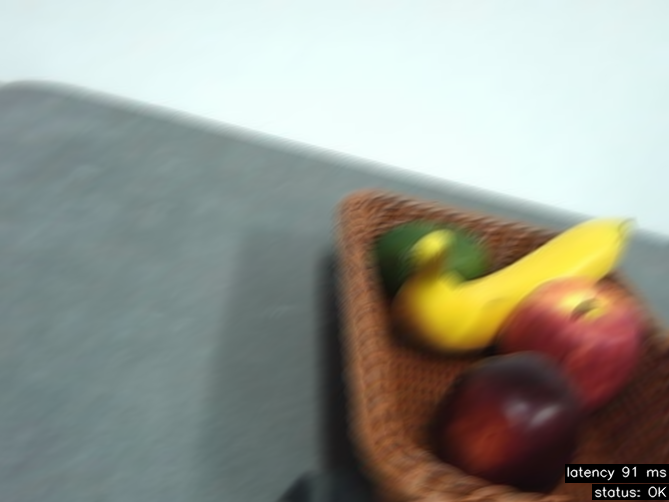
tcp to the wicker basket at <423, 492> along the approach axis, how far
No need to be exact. 0.08 meters
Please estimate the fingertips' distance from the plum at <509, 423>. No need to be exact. 0.16 meters
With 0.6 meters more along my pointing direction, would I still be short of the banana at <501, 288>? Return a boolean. False
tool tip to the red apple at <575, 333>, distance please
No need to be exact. 0.24 meters
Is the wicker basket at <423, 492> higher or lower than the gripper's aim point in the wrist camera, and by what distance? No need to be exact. 0.05 meters down
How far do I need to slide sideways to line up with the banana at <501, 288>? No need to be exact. 0.11 meters right
